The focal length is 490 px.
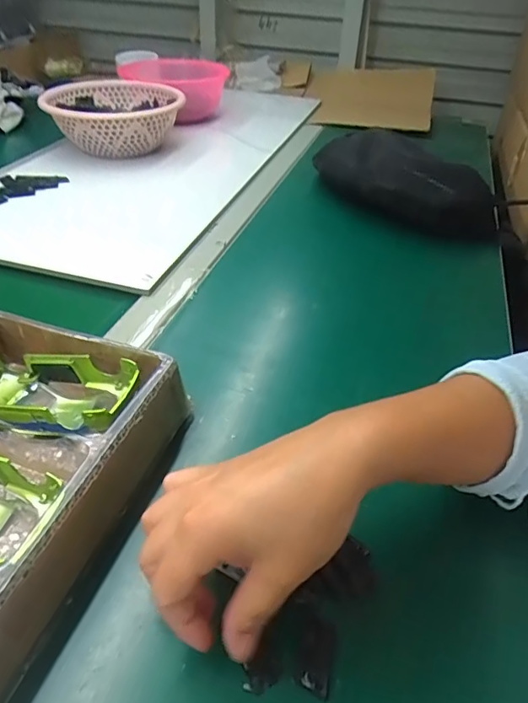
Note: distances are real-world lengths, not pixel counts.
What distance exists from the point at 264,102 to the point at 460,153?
0.42 m

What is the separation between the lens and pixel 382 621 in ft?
0.86

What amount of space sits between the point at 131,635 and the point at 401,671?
0.14m

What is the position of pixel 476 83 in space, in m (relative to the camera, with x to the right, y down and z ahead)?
(0.506, -0.641, 1.161)

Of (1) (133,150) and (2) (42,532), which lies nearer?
(2) (42,532)

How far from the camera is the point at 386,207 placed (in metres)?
0.59

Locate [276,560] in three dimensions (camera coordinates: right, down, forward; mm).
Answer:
(5, 88, 204)

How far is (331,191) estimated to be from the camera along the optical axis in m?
0.64

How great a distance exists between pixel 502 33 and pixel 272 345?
1043 mm

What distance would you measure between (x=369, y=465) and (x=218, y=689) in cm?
12.8

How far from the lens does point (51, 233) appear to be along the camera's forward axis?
62.8 cm

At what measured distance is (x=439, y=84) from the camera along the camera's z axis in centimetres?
115.7

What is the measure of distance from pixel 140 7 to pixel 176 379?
1.21 m

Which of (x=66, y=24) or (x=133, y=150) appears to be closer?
(x=133, y=150)

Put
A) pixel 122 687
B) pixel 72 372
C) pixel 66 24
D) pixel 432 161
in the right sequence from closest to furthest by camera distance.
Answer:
1. pixel 122 687
2. pixel 72 372
3. pixel 432 161
4. pixel 66 24

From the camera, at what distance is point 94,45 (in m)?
1.30

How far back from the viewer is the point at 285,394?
1.247 feet

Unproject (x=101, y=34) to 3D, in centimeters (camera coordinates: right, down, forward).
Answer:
(-42.8, -83.4, 128.2)

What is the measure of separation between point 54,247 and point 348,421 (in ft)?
1.73

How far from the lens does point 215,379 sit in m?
0.38

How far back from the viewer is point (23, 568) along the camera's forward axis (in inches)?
8.63

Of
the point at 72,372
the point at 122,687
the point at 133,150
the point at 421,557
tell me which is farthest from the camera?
the point at 133,150
